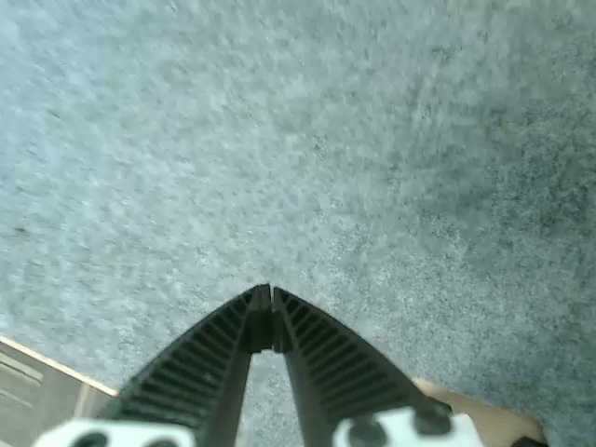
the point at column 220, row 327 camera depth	11.1 centimetres
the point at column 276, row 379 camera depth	25.9 centimetres
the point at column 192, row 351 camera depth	10.0 centimetres
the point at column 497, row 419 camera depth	23.8 centimetres
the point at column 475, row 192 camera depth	22.9 centimetres
